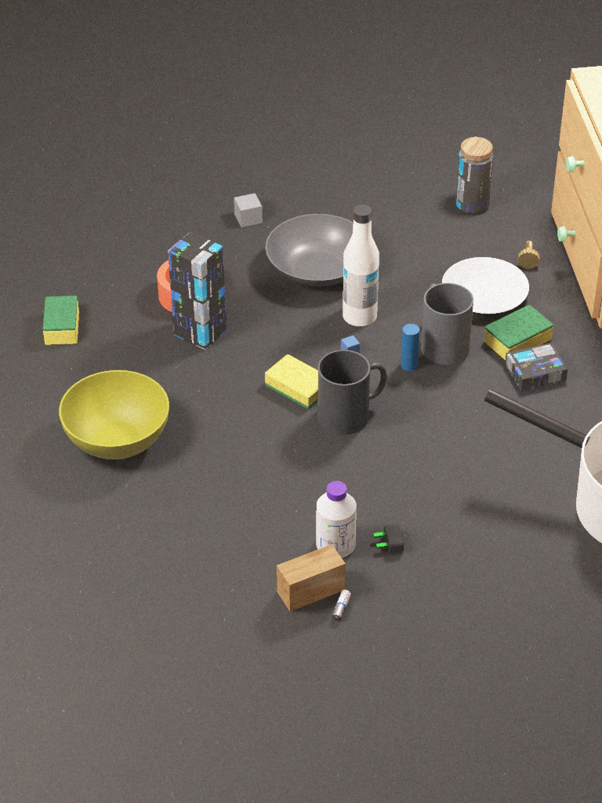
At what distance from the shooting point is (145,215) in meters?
3.423

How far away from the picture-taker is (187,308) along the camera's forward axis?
3113 mm

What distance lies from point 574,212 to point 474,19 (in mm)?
828

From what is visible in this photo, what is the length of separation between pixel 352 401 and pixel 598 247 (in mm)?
520

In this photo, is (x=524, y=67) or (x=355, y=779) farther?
(x=524, y=67)

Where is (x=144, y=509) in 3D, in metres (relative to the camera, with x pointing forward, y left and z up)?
(2.887, 0.245, -0.169)

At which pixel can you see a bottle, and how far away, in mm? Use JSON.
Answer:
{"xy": [336, 519], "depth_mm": 2752}

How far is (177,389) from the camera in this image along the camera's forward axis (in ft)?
10.117

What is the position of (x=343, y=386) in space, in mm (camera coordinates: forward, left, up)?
(2929, -68, 24)

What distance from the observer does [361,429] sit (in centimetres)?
301.3

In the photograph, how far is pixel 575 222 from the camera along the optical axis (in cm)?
323.8

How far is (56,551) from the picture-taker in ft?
9.265

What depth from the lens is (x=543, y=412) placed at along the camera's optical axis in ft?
9.974

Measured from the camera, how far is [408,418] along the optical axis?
3.032 m

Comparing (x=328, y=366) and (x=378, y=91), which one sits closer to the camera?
(x=328, y=366)

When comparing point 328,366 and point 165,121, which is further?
point 165,121

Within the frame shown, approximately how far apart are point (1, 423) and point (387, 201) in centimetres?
88.3

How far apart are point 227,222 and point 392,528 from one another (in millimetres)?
830

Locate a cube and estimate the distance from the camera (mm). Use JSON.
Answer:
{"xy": [350, 344], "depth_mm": 3127}
